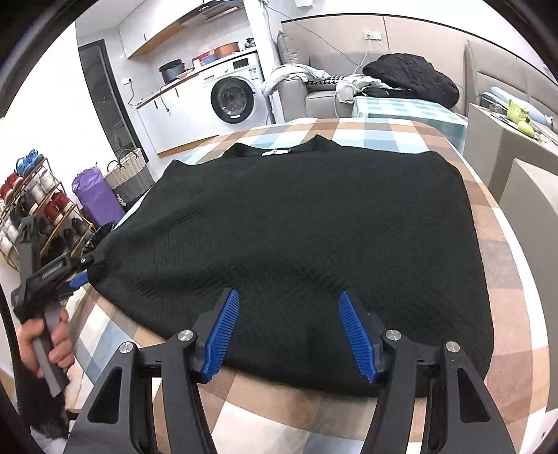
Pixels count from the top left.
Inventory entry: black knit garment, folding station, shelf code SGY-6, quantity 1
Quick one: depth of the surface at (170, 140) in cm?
254.2 cm
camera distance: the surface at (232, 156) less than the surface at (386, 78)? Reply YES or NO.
YES
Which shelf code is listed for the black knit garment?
SGY-6
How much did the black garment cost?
Can't tell from the photo.
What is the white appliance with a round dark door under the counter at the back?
It is a front-loading washing machine.
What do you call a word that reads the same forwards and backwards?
It is called a palindrome.
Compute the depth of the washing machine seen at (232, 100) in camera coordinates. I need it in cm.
187.5 cm
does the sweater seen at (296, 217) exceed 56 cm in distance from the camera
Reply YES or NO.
NO
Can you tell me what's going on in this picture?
A black garment is spread out on a checkered surface in a home-like room, with gripper fingers in the foreground and a second, hand-held gripper at the left edge touching the fabric.
